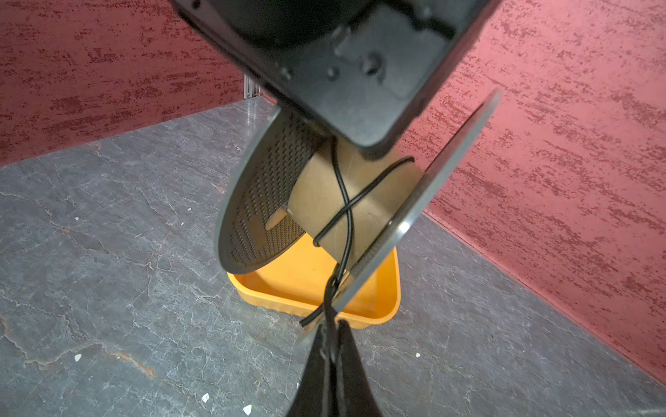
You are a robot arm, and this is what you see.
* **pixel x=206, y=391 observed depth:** 0.265 meters
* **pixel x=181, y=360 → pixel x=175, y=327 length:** 0.038 meters
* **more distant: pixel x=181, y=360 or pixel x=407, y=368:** Pixel x=407, y=368
